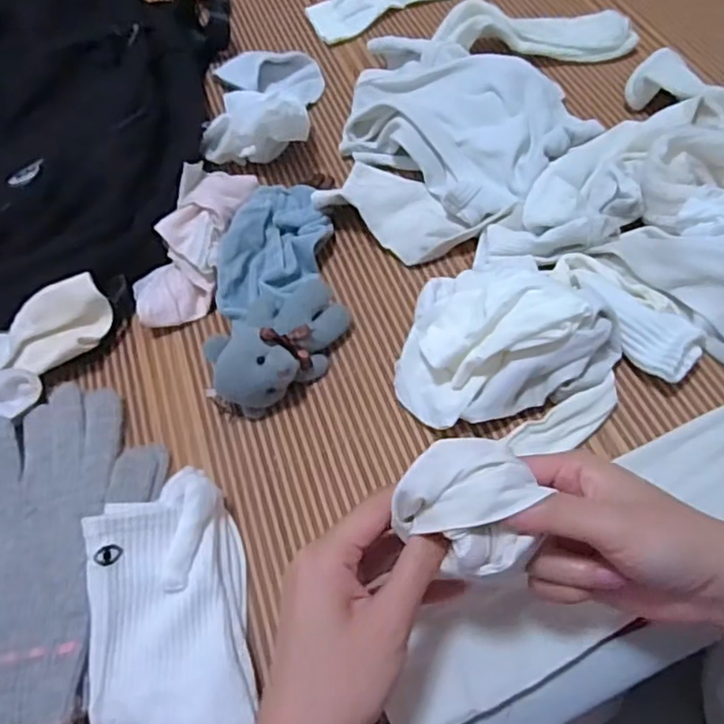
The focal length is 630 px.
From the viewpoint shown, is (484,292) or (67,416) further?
(67,416)

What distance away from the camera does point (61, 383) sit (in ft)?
1.64

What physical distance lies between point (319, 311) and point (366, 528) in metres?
0.21

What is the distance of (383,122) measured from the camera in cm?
55.1

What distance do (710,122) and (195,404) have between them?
1.578 feet

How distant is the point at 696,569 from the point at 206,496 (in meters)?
0.28

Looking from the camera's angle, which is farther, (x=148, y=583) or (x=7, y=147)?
(x=7, y=147)

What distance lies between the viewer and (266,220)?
0.53 m

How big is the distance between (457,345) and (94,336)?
284 millimetres

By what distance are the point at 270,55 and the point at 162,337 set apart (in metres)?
0.33

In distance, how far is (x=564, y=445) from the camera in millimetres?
402

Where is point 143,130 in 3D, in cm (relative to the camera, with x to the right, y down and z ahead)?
(-18.9, -20.5, 56.4)

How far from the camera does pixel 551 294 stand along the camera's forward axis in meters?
0.39

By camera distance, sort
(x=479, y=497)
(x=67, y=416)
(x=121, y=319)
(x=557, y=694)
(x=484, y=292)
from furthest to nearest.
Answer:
(x=121, y=319), (x=67, y=416), (x=484, y=292), (x=557, y=694), (x=479, y=497)

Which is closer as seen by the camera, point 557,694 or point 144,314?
point 557,694

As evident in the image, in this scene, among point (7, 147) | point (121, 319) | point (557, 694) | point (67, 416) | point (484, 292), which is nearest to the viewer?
point (557, 694)

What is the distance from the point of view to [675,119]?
1.634 feet

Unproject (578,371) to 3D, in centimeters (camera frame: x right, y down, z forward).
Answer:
(14.3, 0.6, 40.0)

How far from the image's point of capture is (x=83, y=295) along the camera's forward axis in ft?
1.67

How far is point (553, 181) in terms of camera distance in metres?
0.47

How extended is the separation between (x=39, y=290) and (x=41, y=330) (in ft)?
0.11

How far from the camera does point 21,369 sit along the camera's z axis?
50.9 cm

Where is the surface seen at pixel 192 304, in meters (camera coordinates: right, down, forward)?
(-0.133, -0.048, 0.521)
